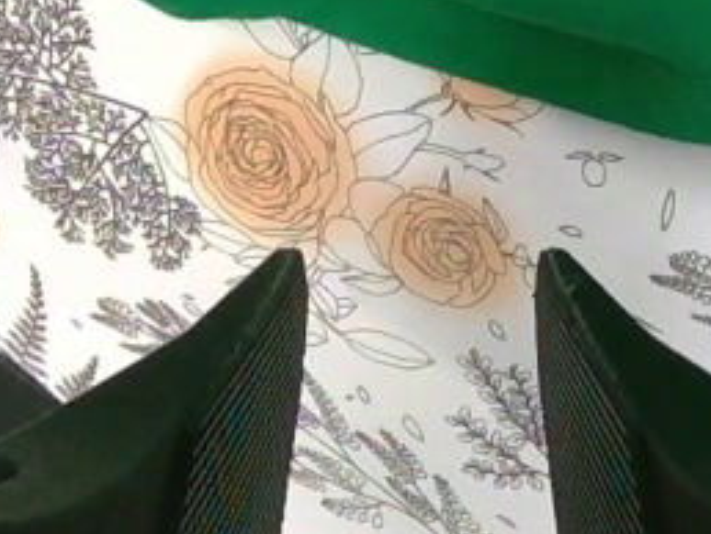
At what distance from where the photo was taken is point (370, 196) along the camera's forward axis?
0.711 feet

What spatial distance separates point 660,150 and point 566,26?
0.103ft

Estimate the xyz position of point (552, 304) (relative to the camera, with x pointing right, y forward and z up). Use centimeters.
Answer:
(2.3, 12.9, -0.4)

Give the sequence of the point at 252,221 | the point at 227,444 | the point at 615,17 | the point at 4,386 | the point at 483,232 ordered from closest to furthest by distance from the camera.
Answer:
the point at 227,444 → the point at 615,17 → the point at 483,232 → the point at 252,221 → the point at 4,386

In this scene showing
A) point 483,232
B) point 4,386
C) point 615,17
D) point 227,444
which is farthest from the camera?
point 4,386

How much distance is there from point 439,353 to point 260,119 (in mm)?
61

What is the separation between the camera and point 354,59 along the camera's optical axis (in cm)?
20.2

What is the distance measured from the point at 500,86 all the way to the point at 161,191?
0.293 ft

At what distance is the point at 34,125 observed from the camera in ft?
0.822

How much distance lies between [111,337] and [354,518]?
0.074 metres

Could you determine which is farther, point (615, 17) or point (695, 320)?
point (695, 320)

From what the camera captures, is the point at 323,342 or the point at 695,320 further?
the point at 323,342

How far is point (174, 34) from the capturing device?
21.9 centimetres

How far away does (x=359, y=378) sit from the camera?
0.800 feet

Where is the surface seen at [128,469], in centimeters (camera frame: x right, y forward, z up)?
(-1.6, 7.9, -1.4)

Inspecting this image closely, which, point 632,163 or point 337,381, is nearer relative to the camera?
point 632,163

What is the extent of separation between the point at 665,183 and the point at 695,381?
0.310 feet

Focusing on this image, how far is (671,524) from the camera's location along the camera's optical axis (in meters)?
0.065

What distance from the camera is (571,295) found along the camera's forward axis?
0.123 metres

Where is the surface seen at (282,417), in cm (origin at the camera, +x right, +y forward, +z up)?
(-0.8, 12.7, -1.7)

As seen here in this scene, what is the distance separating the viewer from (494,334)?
221 millimetres

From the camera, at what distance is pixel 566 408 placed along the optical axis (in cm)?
11.3
